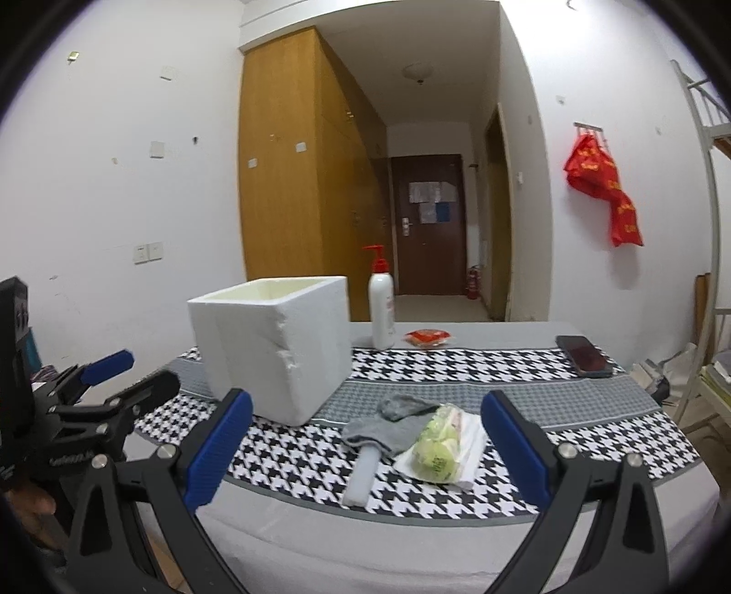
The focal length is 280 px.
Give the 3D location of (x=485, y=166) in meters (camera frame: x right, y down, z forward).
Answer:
(1.316, -1.597, 2.586)

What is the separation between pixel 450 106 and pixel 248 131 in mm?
2562

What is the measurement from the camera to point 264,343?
0.970 ft

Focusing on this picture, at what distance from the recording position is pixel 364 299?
2.504 metres

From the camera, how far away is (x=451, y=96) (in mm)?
2378

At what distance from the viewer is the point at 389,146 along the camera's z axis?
11.723 ft

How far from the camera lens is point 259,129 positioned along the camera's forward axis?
4.756ft

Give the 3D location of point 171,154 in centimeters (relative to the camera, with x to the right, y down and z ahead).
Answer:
(-101.3, -81.6, 102.0)

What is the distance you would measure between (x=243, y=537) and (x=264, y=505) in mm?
43

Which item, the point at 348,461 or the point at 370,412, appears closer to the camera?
the point at 348,461

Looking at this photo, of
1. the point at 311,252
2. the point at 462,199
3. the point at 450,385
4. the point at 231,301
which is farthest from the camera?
the point at 462,199

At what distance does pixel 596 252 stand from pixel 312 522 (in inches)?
63.53

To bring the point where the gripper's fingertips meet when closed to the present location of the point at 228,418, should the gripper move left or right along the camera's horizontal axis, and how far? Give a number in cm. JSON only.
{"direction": "left", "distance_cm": 5.0}

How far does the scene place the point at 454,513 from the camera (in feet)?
0.611

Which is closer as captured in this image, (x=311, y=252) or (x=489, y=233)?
(x=311, y=252)

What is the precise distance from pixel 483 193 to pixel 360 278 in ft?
6.291

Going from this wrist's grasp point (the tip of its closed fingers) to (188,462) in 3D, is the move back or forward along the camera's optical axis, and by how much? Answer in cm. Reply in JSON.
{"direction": "back", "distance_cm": 6.8}

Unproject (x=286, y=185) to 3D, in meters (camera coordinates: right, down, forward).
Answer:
(-0.478, -0.756, 1.522)

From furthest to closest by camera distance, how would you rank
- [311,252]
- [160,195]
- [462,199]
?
[462,199]
[311,252]
[160,195]

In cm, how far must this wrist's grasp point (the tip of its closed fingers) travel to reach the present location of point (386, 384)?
29.9

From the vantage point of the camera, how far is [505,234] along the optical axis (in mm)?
2517

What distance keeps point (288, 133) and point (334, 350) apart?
1591 millimetres

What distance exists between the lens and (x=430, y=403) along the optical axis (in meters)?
0.321

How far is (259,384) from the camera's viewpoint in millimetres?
319

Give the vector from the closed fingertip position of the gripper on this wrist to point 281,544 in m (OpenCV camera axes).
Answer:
(-0.070, 0.156, 0.033)

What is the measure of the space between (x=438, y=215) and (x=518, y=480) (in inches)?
157.55
